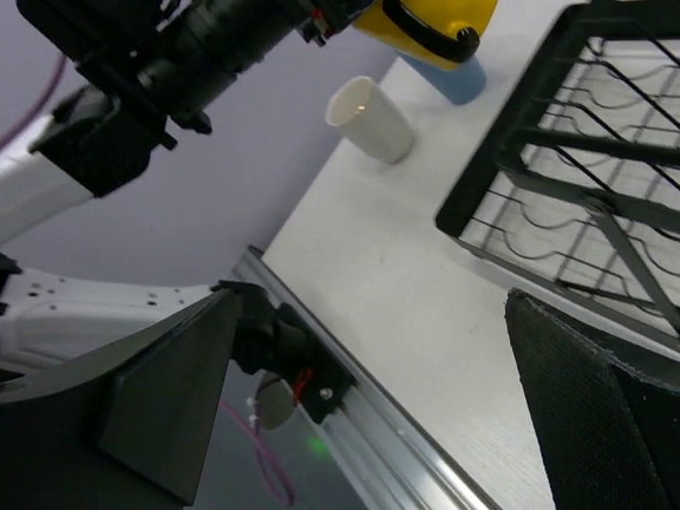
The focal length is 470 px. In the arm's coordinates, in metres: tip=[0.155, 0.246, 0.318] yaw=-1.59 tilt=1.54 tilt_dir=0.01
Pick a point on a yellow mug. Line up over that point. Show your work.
Yellow mug: pixel (432, 17)
Spot straight below the gripper: (637, 454)
Gap right in the image: about 0.016 m (measured in the arm's xy plane; from this camera angle, the point appears left of the landing spot)
Gap up in the image: about 0.215 m
Image right, in the arm's axes = (cos(yaw), sin(yaw)) = (cos(-1.59), sin(-1.59)) = (-0.019, -1.000)
Image up, in the arm's axes = (-sin(yaw), cos(yaw)) = (1.000, -0.019)
Move = gap right * image right + gap up * image up = 0.016 * (-0.019, -1.000) + 0.215 * (1.000, -0.019) = (0.215, -0.020) m
Goal = tip + move = (0.155, 0.246) + (0.215, -0.020) = (0.370, 0.226) m
Distance to move = sqrt(0.215^2 + (-0.020)^2) = 0.216 m
Lined up before moving (within 0.02 m)? 0.216 >= 0.02, so no
